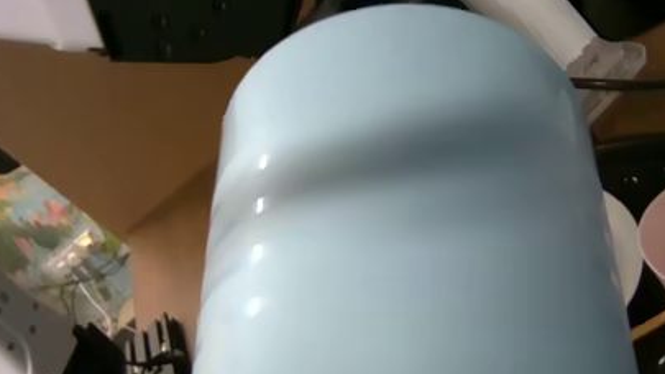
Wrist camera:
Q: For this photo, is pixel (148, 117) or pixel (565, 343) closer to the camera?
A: pixel (565, 343)
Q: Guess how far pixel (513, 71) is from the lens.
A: 8.1 cm
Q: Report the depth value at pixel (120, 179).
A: 95.5 cm
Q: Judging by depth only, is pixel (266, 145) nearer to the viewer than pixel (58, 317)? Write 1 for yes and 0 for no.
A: 1
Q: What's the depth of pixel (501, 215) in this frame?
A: 7.0 cm
